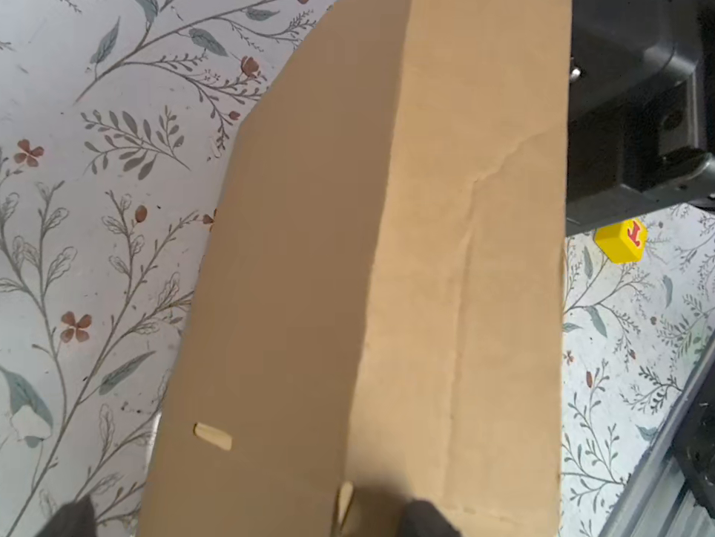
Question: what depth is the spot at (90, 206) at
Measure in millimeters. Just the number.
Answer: 203

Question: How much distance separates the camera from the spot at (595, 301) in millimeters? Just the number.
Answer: 423

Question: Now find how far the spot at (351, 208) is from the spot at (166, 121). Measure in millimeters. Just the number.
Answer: 155

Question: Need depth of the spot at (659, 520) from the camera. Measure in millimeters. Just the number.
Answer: 430

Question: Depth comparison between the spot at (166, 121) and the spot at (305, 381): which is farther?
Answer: spot at (166, 121)

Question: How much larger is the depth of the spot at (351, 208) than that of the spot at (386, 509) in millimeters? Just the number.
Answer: 22

